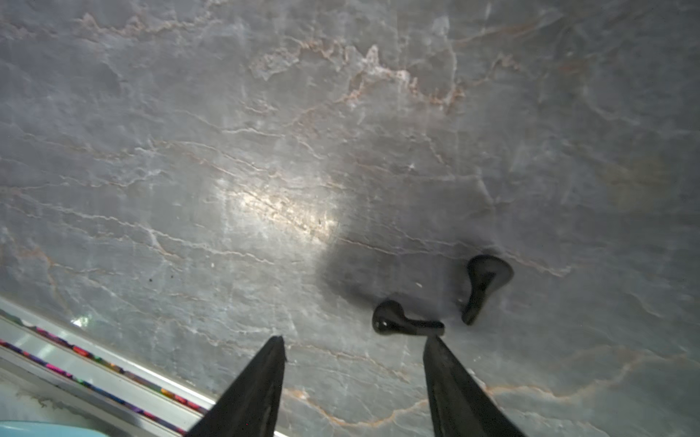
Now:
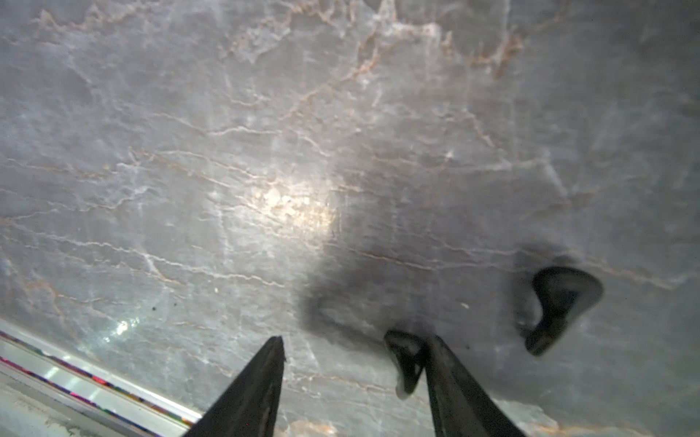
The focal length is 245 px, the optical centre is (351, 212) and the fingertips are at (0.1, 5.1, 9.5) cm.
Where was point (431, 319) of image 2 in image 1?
[392, 295]
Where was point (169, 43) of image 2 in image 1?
[198, 56]
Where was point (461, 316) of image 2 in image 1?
[415, 293]
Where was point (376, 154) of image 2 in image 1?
[357, 161]
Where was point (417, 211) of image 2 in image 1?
[386, 207]
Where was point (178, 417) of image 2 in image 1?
[158, 388]
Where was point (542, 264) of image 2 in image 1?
[475, 253]
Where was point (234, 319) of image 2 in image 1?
[226, 292]
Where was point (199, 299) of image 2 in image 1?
[195, 272]
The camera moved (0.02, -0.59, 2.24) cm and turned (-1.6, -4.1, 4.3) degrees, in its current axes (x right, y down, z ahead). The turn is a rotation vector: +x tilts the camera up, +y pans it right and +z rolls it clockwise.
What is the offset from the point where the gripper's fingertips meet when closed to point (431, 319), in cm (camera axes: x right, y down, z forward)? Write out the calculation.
Same point in image 1: (392, 295)
Lens distortion: small
With the camera's turn undone = (392, 295) rotated by (1.6, 4.1, -4.3) degrees = (416, 285)
Disparity in y = 285 - 319 = -34 px
Pixels from centre = 285 - 212 = 73 px
Depth = (focal length × move down - pixels from centre × move ahead) / disparity = (245 × (-0.59) - 73 × 2.24) / (-34) = (-144.55 - 163.52) / (-34) = -308.07 / (-34) = 9.1 cm
Right of the camera ≈ 3.0 cm
Down from the camera ≈ 3.7 cm
Offset = (right, down, depth) - fingertips = (3.0, 3.7, 9.1) - (0.1, 5.1, 9.5) = (2.9, -1.4, -0.4) cm
Is that point where the fingertips would close? maybe
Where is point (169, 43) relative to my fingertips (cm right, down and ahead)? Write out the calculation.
Same point in image 1: (198, 56)
Lens distortion: small
With the camera's turn undone = (198, 56) rotated by (1.6, 4.1, -4.3) degrees = (208, 64)
Disparity in x = 208 - 169 = 39 px
Pixels from centre = 208 - 351 = -143 px
Depth = (focal length × move right - pixels from centre × move ahead) / disparity = (245 × 0.02 - (-143) × 2.24) / 39 = (4.9 - (-320.32)) / 39 = 325.22 / 39 = 8.3 cm
Right of the camera ≈ -6.2 cm
Down from the camera ≈ -5.4 cm
Offset = (right, down, depth) - fingertips = (-6.2, -5.4, 8.3) - (0.1, 5.1, 9.5) = (-6.3, -10.5, -1.2) cm
Is that point where the fingertips would close? no
